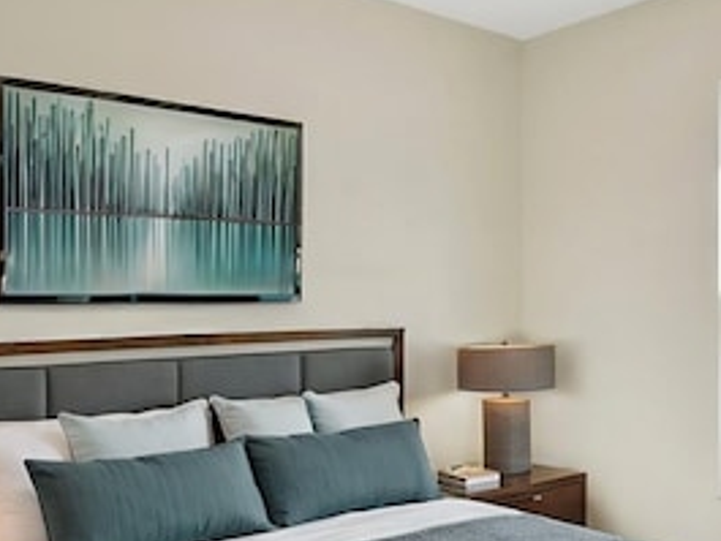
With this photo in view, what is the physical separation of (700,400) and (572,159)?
1.30 metres

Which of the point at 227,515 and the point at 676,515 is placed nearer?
the point at 227,515

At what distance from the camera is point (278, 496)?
2907 mm

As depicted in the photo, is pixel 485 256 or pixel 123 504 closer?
pixel 123 504

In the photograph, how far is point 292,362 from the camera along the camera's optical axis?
11.7 feet

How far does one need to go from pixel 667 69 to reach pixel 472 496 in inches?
79.7

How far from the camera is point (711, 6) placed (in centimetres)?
360

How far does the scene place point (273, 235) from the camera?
357 cm

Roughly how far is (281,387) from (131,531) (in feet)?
3.51

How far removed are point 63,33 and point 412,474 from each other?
6.40 ft

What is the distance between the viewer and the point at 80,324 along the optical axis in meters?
3.12

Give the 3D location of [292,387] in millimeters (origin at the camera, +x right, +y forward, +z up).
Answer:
(-262, 3552, -469)

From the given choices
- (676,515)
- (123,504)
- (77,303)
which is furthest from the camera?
(676,515)

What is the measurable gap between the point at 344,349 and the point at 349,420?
44 centimetres

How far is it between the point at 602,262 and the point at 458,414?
994mm

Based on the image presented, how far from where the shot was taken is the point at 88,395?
10.0 ft

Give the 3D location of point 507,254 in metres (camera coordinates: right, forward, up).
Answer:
(0.75, 4.41, 0.08)

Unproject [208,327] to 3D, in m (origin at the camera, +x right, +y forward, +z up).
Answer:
(-0.57, 3.42, -0.22)

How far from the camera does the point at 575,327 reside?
4171mm

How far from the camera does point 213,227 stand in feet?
11.2

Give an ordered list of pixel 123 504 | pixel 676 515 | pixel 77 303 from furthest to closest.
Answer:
1. pixel 676 515
2. pixel 77 303
3. pixel 123 504

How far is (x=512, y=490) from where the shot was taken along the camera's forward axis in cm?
372

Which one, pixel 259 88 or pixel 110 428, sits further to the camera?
pixel 259 88
